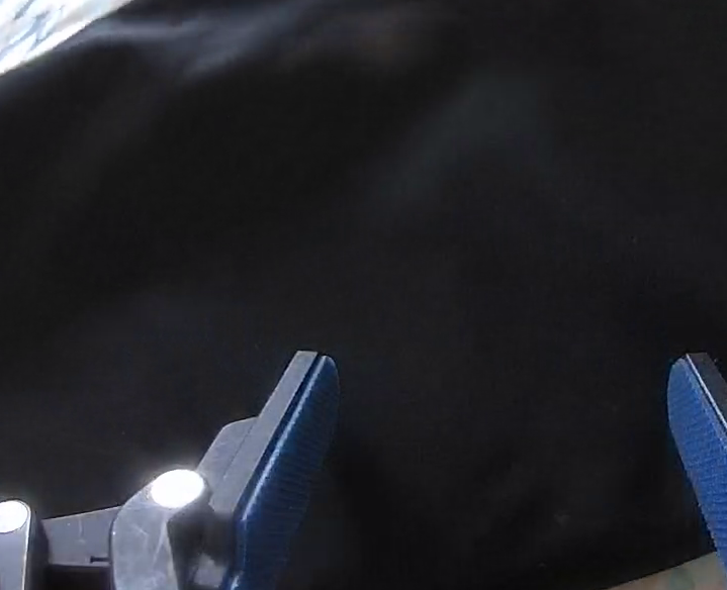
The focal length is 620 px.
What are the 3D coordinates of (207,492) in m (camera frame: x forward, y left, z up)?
(0.081, 0.022, -0.027)

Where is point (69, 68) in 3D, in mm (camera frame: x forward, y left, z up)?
(201, 112, 77)

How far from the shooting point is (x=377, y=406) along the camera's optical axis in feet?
0.465

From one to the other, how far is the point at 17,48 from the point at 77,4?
0.048m

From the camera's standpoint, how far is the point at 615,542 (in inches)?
4.56

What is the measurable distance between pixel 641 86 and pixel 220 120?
125mm

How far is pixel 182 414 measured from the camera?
0.504 feet

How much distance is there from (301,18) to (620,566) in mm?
182

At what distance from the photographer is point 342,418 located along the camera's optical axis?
143mm

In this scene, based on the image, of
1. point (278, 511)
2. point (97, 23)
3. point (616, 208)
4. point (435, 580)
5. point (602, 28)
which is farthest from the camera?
point (97, 23)

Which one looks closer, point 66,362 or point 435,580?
point 435,580

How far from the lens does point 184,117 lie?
182 millimetres

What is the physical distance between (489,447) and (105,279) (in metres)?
0.120

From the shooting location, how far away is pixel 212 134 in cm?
17.9

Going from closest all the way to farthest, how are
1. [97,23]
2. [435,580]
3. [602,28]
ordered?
[435,580] < [602,28] < [97,23]

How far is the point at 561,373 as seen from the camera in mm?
134

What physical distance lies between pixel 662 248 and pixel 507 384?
2.04 inches

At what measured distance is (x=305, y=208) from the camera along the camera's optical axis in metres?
0.169

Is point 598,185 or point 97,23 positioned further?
point 97,23

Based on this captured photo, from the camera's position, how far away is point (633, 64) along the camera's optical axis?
0.533 feet

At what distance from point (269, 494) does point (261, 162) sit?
4.36 inches

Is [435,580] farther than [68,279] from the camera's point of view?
No

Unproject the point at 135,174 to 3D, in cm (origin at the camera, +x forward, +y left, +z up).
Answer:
(18.2, 7.1, 3.4)
